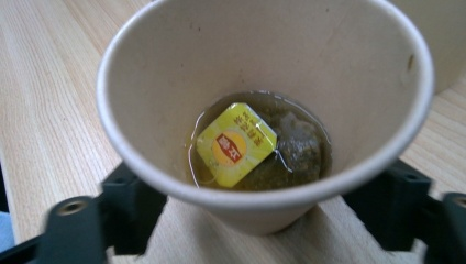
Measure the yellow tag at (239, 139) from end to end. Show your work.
Real size: about 2.7 cm
Opposite edges: (210, 169), (260, 119)
Apparent size = sqrt((260 - 210)^2 + (169 - 119)^2) = 71 px
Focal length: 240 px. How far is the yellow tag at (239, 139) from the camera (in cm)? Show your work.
Depth = focal length * real size / apparent size = 240 * 2.7 / 71 = 9.1 cm
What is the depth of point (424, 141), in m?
0.129
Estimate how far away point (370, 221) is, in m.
0.072
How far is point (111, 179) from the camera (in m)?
0.063
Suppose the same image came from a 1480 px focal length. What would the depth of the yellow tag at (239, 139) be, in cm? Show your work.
Depth = focal length * real size / apparent size = 1480 * 2.7 / 71 = 56.3 cm
